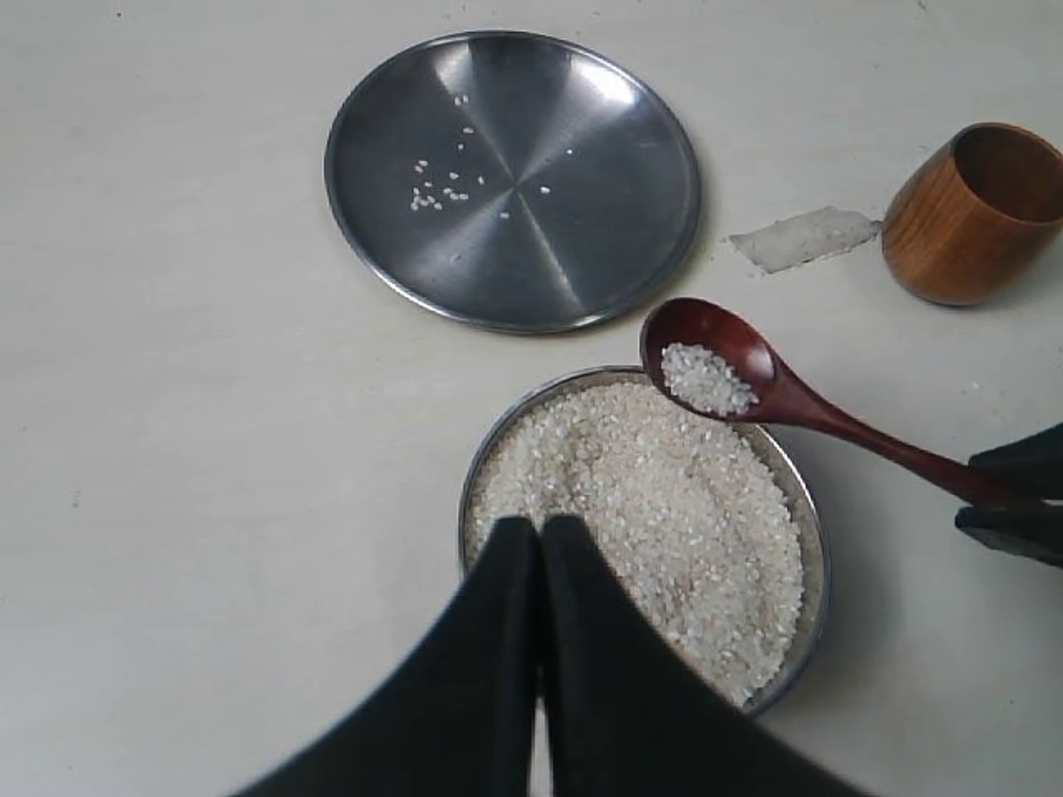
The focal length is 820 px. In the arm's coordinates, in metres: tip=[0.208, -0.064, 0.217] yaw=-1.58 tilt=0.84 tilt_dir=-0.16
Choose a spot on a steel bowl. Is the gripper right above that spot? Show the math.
Steel bowl: at (484, 485)
Going straight down, the gripper lands at: (431, 703)
Gap right in the picture ≈ 0.011 m
Gap up in the picture ≈ 0.071 m
Picture right, in the arm's axes = (cos(yaw), sin(yaw)) = (cos(-1.58), sin(-1.58)) = (-0.009, -1.000)
Picture up, in the arm's axes = (-sin(yaw), cos(yaw)) = (1.000, -0.009)
Move = gap right · picture right + gap up · picture up = 0.011 · (-0.009, -1.000) + 0.071 · (1.000, -0.009) = (0.071, -0.012) m
Target = tip + move = (0.208, -0.064) + (0.071, -0.012) = (0.279, -0.076) m
Distance to move = √(0.071² + (-0.012)²) = 0.072 m
Lined up (within 0.02 m)? 0.072 ≥ 0.02, so no
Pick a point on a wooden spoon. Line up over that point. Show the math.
Wooden spoon: at (718, 371)
Going straight down, the gripper lands at: (431, 703)
Gap right in the picture ≈ 0.101 m
Gap up in the picture ≈ 0.118 m
Picture right, in the arm's axes = (cos(yaw), sin(yaw)) = (cos(-1.58), sin(-1.58)) = (-0.009, -1.000)
Picture up, in the arm's axes = (-sin(yaw), cos(yaw)) = (1.000, -0.009)
Move = gap right · picture right + gap up · picture up = 0.101 · (-0.009, -1.000) + 0.118 · (1.000, -0.009) = (0.117, -0.102) m
Target = tip + move = (0.208, -0.064) + (0.117, -0.102) = (0.325, -0.166) m
Distance to move = √(0.117² + (-0.102)²) = 0.155 m
Lined up before the move (within 0.02 m)? 0.155 ≥ 0.02, so no
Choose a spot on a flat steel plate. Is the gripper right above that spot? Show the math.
Flat steel plate: at (517, 175)
Going straight down, the gripper lands at: (431, 703)
Gap right in the picture ≈ 0.032 m
Gap up in the picture ≈ 0.270 m
Picture right, in the arm's axes = (cos(yaw), sin(yaw)) = (cos(-1.58), sin(-1.58)) = (-0.009, -1.000)
Picture up, in the arm's axes = (-sin(yaw), cos(yaw)) = (1.000, -0.009)
Move = gap right · picture right + gap up · picture up = 0.032 · (-0.009, -1.000) + 0.270 · (1.000, -0.009) = (0.270, -0.034) m
Target = tip + move = (0.208, -0.064) + (0.270, -0.034) = (0.478, -0.098) m
Distance to move = √(0.270² + (-0.034)²) = 0.272 m
Lined up (within 0.02 m)? 0.272 ≥ 0.02, so no
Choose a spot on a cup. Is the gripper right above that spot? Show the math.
Cup: at (979, 218)
Going straight down, the gripper lands at: (431, 703)
Gap right in the picture ≈ 0.243 m
Gap up in the picture ≈ 0.215 m
Picture right, in the arm's axes = (cos(yaw), sin(yaw)) = (cos(-1.58), sin(-1.58)) = (-0.009, -1.000)
Picture up, in the arm's axes = (-sin(yaw), cos(yaw)) = (1.000, -0.009)
Move = gap right · picture right + gap up · picture up = 0.243 · (-0.009, -1.000) + 0.215 · (1.000, -0.009) = (0.213, -0.245) m
Target = tip + move = (0.208, -0.064) + (0.213, -0.245) = (0.421, -0.309) m
Distance to move = √(0.213² + (-0.245)²) = 0.325 m
Lined up (within 0.02 m)? 0.325 ≥ 0.02, so no
